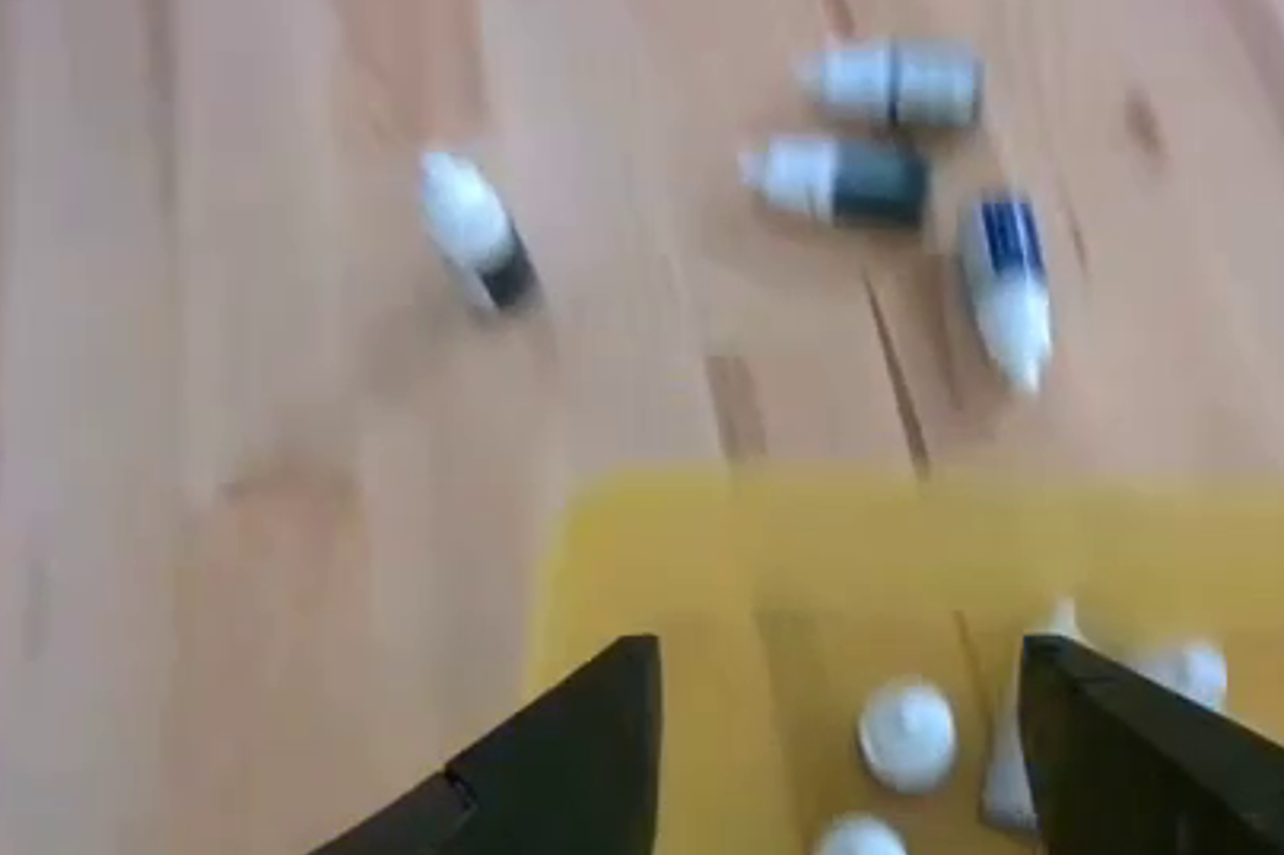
Camera distance of the small vial near column 837, row 182, in mm? Format: JSON
=> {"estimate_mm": 254}
What's the biggest dimension of the small vial near column 837, row 182, in mm? Format: JSON
=> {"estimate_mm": 47}
I'd like to know the width of the small vial near column 837, row 182. Give it in mm. Format: JSON
=> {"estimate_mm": 19}
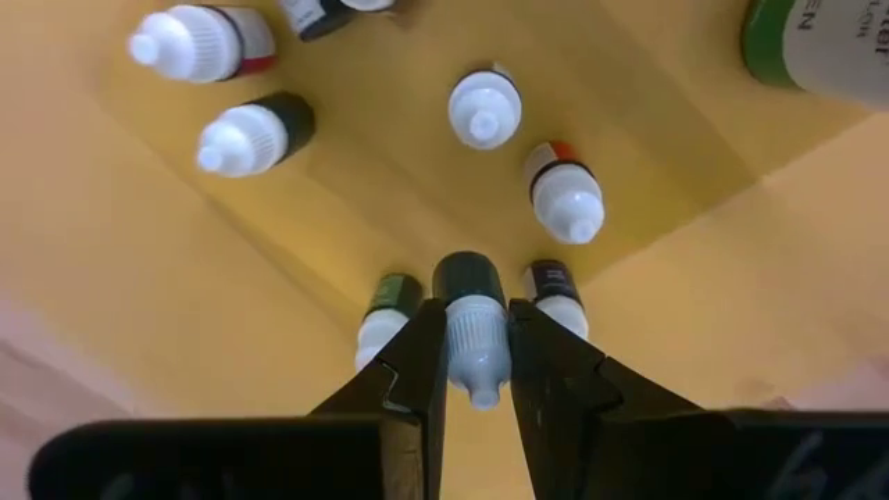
Camera distance of the white cap near column 486, row 99, in mm? Format: JSON
=> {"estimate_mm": 101}
I'd like to know the width of the white cap near column 486, row 99. Give it in mm. Format: JSON
=> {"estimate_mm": 17}
